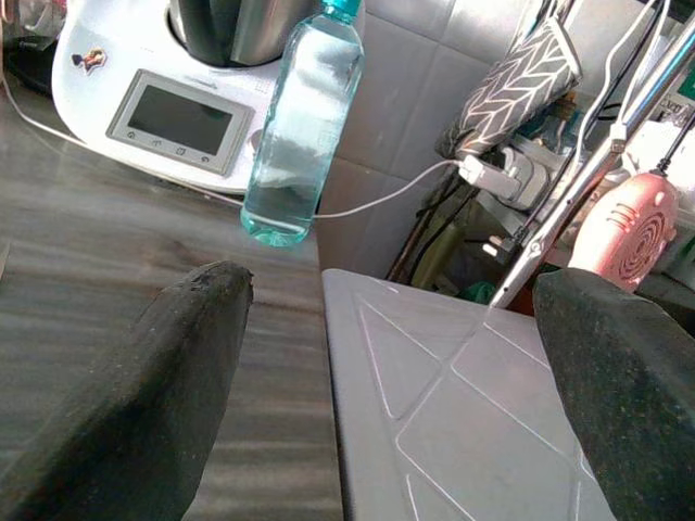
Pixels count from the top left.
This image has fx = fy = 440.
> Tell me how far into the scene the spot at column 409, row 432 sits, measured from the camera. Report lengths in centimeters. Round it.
27 centimeters
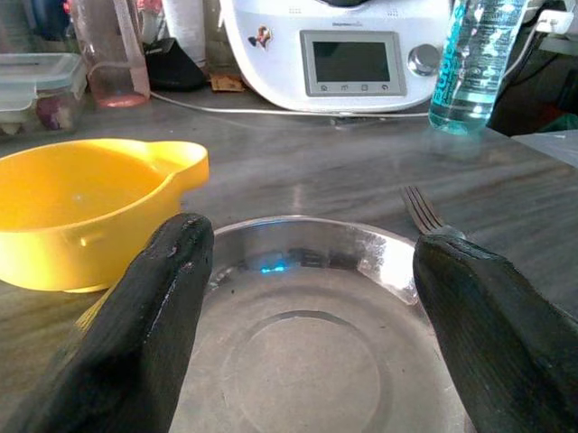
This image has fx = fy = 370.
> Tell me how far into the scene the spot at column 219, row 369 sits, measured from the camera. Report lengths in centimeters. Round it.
16 centimeters
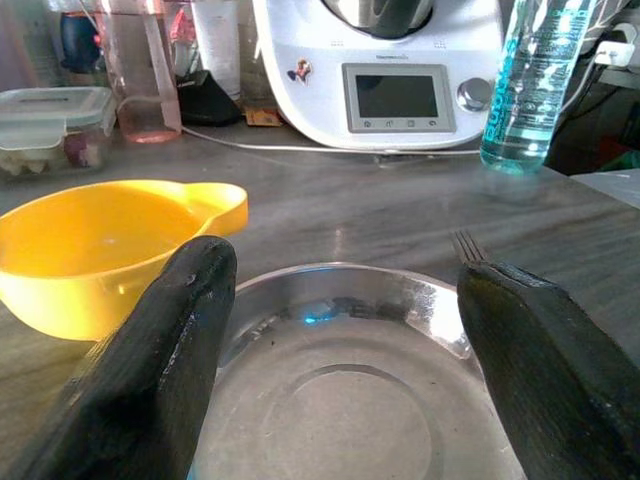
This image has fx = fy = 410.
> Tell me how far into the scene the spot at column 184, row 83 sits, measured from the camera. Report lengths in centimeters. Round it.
53 centimeters
